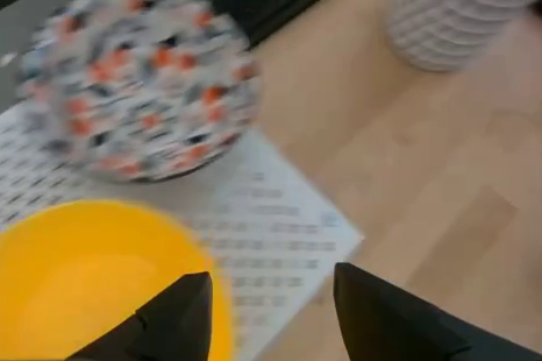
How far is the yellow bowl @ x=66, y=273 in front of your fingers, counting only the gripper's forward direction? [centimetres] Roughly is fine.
6 centimetres
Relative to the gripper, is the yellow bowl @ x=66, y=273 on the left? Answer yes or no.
yes
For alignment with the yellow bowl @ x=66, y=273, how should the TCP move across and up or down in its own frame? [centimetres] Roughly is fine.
9 centimetres to the left / 4 centimetres down
